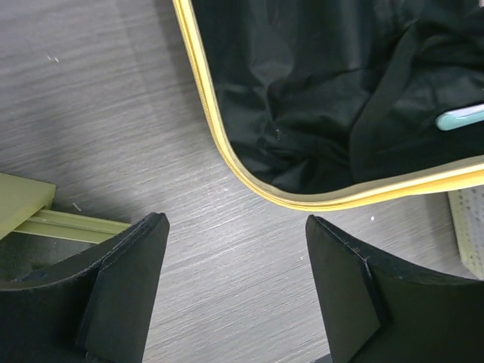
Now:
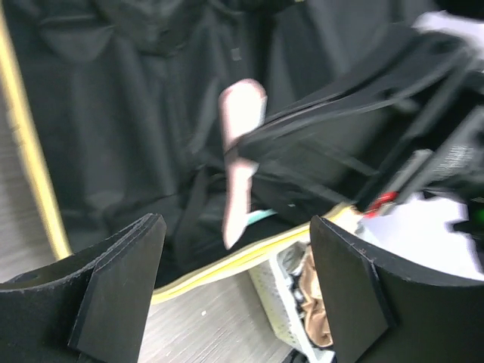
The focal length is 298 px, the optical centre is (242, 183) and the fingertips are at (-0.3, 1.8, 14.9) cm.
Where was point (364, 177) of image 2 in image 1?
out of view
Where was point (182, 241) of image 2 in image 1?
[361, 137]
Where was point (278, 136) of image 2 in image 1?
out of view
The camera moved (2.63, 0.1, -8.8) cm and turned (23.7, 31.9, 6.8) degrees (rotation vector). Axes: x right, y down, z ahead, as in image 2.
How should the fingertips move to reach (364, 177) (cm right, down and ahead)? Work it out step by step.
Match in image 1: out of view, so can't triangulate
Depth by eye ≈ 16.8 cm
Right of the camera = (x - centre x) * depth / focal length = (364 - 242) * 16.8 / 298 = 6.9 cm
Down from the camera = (y - centre y) * depth / focal length = (177 - 183) * 16.8 / 298 = -0.3 cm
Offset = (right, down, depth) - fingertips = (6.9, -0.3, 16.8) - (-0.3, 1.8, 14.9) = (7.2, -2.1, 1.9) cm
Between the fingers? no
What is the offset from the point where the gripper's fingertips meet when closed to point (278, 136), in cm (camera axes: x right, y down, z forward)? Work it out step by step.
Match in image 1: out of view, so can't triangulate
Depth by eye ≈ 14.7 cm
Right of the camera = (x - centre x) * depth / focal length = (278 - 242) * 14.7 / 298 = 1.8 cm
Down from the camera = (y - centre y) * depth / focal length = (136 - 183) * 14.7 / 298 = -2.3 cm
Offset = (right, down, depth) - fingertips = (1.8, -2.3, 14.7) - (-0.3, 1.8, 14.9) = (2.1, -4.1, -0.2) cm
Between the fingers? no
